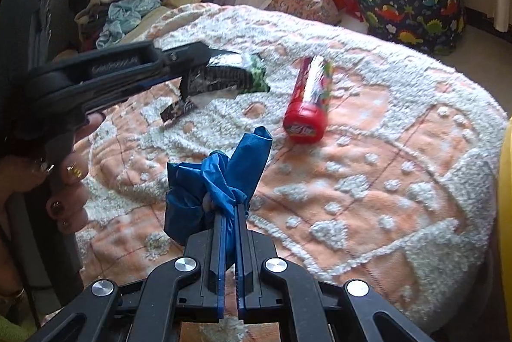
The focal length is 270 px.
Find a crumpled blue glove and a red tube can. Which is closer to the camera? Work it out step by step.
Crumpled blue glove: at (218, 183), depth ≈ 12.3 cm
Red tube can: at (308, 106), depth ≈ 19.7 cm
Compare the depths: 12.3 < 19.7
Closer to the camera: crumpled blue glove
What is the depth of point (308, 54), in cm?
28.4
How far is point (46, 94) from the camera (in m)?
0.10
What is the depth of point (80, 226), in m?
0.14
